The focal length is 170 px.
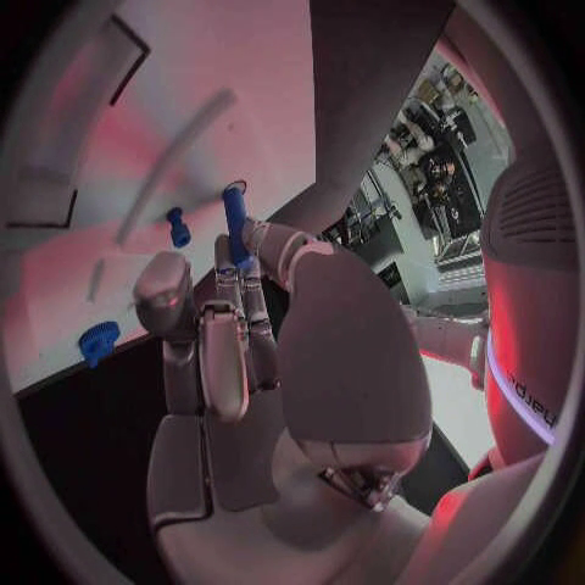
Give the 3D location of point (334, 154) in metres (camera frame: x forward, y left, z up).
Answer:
(0.172, -0.058, 0.137)

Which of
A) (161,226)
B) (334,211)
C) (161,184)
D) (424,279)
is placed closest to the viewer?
(161,184)

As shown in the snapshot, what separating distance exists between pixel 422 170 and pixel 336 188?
257.6 cm

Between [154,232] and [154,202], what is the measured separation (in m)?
0.026

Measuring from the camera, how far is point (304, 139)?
12.0 centimetres

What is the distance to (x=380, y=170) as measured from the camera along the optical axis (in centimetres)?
223.3

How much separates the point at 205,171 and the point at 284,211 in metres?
0.167

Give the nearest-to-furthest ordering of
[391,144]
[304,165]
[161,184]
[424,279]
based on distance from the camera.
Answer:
1. [161,184]
2. [304,165]
3. [391,144]
4. [424,279]

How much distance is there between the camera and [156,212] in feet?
0.267

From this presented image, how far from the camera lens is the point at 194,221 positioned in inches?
4.62

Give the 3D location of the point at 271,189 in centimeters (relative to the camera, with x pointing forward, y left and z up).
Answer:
(16.0, 1.8, 8.6)

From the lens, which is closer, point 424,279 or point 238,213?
point 238,213

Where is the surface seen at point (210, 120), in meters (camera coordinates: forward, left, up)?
(0.062, 0.040, 0.072)

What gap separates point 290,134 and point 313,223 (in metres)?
0.319

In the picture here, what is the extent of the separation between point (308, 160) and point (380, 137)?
0.456 ft

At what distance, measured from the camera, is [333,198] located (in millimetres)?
325

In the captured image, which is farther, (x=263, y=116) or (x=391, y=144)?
(x=391, y=144)

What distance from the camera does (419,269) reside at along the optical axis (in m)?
2.255

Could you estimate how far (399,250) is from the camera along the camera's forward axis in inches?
48.29

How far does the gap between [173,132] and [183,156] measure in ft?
0.045

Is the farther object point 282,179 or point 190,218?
point 282,179

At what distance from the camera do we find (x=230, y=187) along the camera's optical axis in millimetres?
114

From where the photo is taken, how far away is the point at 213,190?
10.5cm
